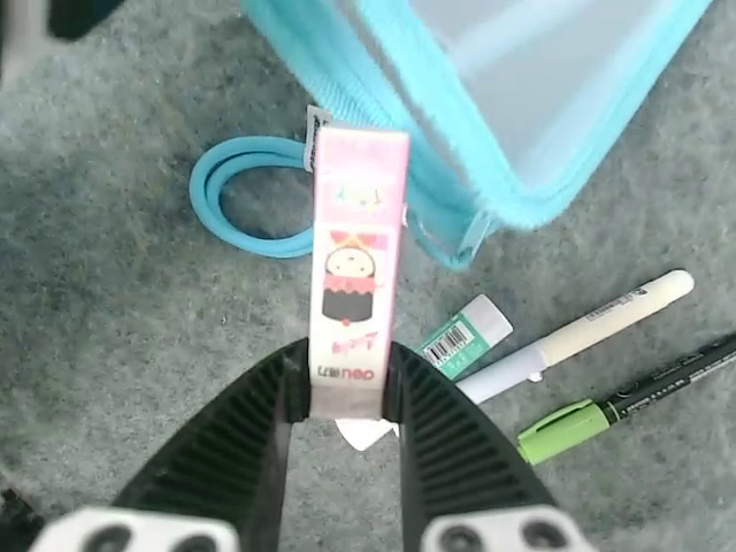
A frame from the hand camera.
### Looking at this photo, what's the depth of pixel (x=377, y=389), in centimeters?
12.2 centimetres.

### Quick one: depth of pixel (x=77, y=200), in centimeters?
20.5 centimetres.

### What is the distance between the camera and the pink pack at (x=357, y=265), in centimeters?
11.1 centimetres.

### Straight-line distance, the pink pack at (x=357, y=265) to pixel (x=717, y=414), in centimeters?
21.7 centimetres.

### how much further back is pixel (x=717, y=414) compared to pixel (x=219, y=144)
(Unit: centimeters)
3.6 centimetres.

